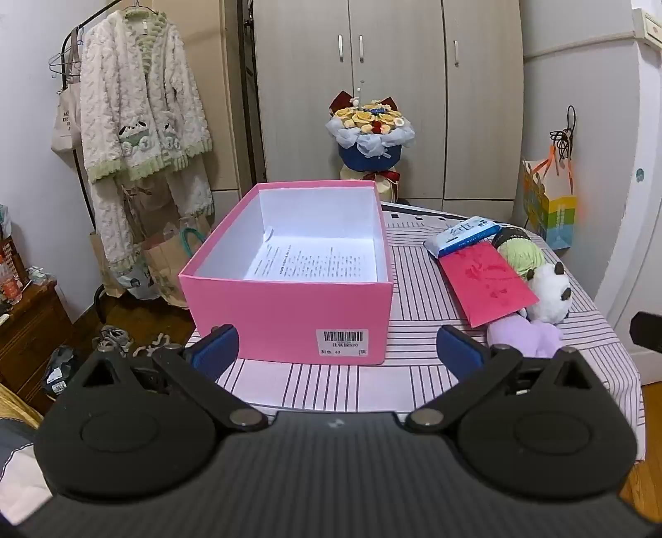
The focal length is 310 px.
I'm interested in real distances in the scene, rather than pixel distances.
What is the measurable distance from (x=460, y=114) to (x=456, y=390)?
1.206m

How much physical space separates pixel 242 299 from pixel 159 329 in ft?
4.297

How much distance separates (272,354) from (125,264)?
0.913 m

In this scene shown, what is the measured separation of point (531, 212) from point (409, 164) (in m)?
0.500

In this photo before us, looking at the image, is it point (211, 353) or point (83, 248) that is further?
point (83, 248)

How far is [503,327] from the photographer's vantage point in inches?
11.93

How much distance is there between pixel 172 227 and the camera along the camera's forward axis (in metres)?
1.194

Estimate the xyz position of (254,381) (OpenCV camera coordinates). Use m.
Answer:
(-0.084, 0.133, 0.299)

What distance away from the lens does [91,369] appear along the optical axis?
2.58 inches

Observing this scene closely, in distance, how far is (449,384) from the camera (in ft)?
0.928

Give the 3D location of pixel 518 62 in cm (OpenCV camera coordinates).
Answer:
(73.6, -76.9, 89.0)

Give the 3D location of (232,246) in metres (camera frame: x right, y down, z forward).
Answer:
(-0.142, -0.012, 0.416)

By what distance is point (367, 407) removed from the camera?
26.8 cm

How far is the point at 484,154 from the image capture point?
3.598 feet

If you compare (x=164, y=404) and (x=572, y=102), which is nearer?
(x=164, y=404)

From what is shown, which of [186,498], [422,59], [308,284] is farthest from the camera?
[422,59]

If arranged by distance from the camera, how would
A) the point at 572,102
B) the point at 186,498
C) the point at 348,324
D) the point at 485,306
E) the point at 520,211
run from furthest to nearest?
the point at 520,211 > the point at 572,102 > the point at 485,306 > the point at 348,324 > the point at 186,498

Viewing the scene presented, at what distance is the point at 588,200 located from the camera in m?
0.664

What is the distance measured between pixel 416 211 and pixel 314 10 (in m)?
0.846

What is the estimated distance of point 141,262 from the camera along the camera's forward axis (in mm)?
1140

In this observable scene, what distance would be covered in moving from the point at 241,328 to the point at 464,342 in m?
0.244

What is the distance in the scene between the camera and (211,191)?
1343 mm

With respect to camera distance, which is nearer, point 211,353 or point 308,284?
point 211,353
